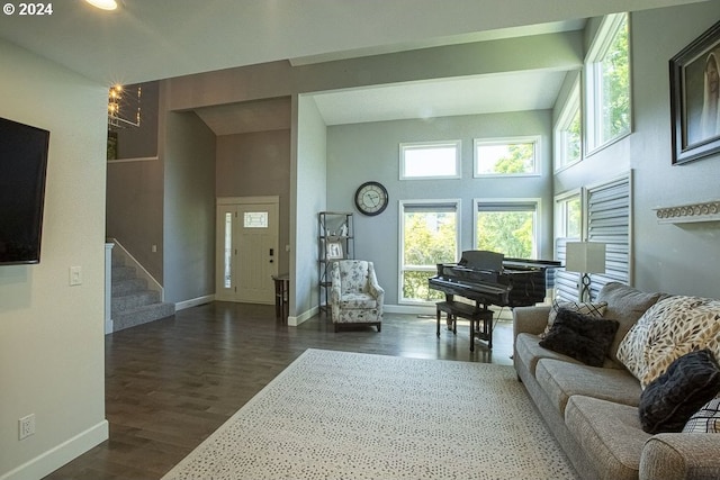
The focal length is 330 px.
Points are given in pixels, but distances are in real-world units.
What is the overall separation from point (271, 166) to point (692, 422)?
668 cm

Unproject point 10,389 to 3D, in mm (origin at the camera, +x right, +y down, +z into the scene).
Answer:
(-1830, 784, 1737)

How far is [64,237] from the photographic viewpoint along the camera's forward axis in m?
1.99

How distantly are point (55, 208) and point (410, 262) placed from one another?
16.1 ft

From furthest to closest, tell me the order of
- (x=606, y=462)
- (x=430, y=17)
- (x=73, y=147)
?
(x=73, y=147) → (x=430, y=17) → (x=606, y=462)

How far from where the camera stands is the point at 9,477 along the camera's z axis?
1.72 metres

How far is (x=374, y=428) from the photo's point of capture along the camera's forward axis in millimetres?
2336

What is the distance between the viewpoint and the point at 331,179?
20.5 feet

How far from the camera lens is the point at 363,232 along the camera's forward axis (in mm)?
6113

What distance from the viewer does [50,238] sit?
1906 millimetres

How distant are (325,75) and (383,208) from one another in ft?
7.69

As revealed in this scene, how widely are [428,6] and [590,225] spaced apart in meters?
3.55

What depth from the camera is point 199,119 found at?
666 cm

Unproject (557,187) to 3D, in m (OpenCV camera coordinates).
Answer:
(3.05, -0.82, 5.12)

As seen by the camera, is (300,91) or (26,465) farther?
(300,91)

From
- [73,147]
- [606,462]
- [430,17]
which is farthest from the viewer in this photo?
[73,147]

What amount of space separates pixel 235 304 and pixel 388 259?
3.32m

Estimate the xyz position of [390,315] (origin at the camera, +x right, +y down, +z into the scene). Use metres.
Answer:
(0.54, 1.32, 5.82)

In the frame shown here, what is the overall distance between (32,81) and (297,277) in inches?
146

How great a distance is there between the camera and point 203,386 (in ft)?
9.91

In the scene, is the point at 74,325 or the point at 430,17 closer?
the point at 430,17

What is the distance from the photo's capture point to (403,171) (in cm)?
595

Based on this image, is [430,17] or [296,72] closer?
[430,17]
